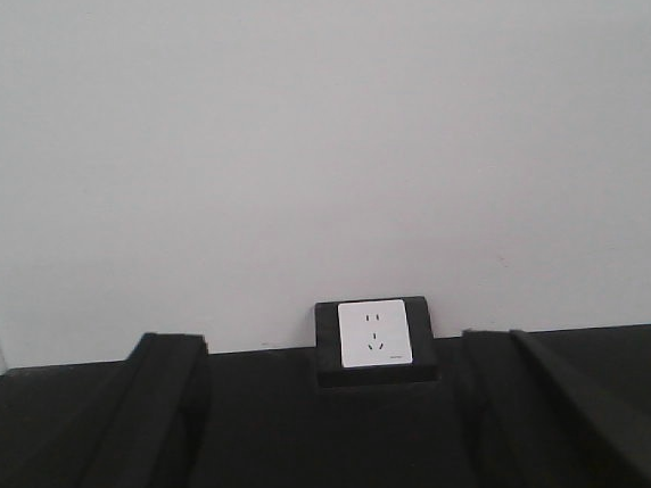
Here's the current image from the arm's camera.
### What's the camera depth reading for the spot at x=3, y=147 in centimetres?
about 65.3 centimeters

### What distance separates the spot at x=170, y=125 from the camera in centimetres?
about 64.5 centimeters

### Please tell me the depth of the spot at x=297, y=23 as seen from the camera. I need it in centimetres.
about 60.3 centimeters

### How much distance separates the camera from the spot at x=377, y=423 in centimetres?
about 63.0 centimeters

